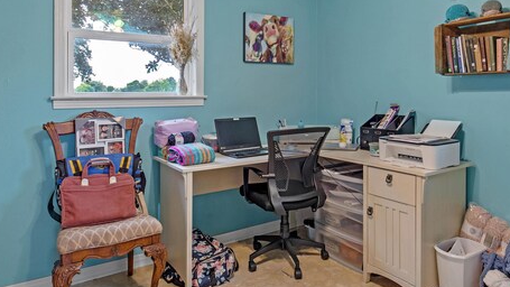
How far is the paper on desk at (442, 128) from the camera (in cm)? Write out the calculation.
Edge pixels: (424, 127), (459, 130)
Real size: about 22.7 cm
Size in the image = sqrt((459 - 424)^2 + (130 - 127)^2) = 35 px
Focal length: about 380 px
Distance = focal length * real size / size in the image = 380 * 22.7 / 35 = 246.5 cm
